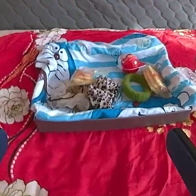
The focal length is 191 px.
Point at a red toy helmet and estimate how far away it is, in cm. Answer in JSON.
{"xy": [131, 63], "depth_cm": 43.4}
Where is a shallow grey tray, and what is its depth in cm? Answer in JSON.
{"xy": [113, 125], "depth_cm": 33.4}
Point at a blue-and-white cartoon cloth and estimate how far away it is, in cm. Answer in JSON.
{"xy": [91, 50], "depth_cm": 48.8}
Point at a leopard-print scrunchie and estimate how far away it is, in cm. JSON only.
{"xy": [102, 93], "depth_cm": 34.2}
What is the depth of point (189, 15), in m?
0.698
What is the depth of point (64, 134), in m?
0.334
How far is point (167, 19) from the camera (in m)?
0.702
